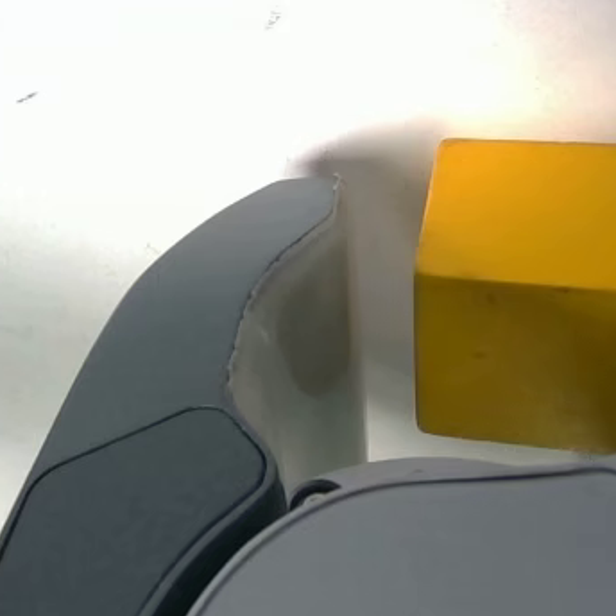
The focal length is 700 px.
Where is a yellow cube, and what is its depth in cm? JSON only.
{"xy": [552, 274], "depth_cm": 10.1}
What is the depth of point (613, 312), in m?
0.100
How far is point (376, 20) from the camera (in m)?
0.123
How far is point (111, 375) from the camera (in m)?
0.081
